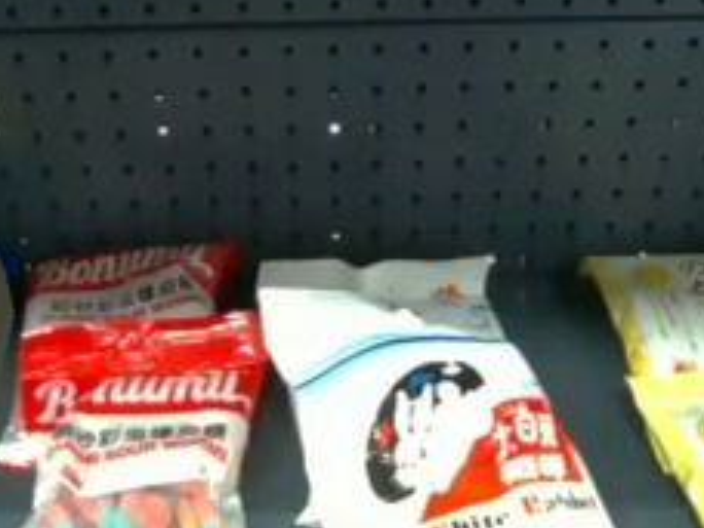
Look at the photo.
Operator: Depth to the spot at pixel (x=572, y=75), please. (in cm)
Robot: Somewhere near 59.1 cm.
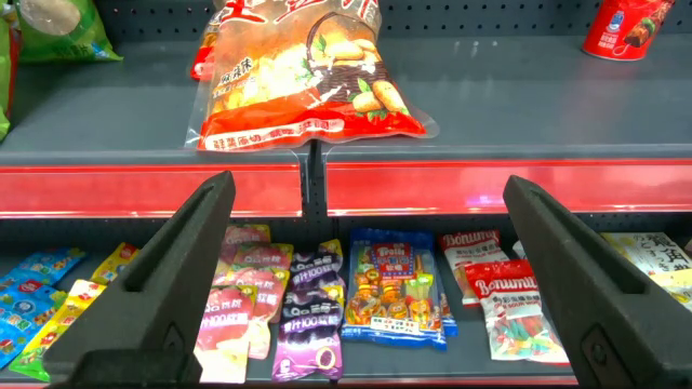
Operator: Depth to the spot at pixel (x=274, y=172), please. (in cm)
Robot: Somewhere near 26.7 cm.
